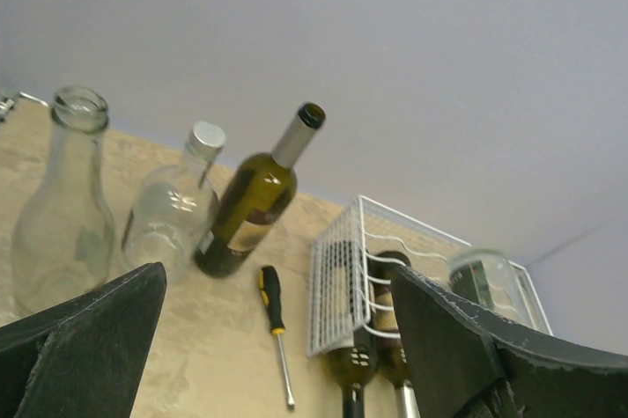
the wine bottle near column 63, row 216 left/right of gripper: left
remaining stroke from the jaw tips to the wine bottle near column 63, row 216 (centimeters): 10.0
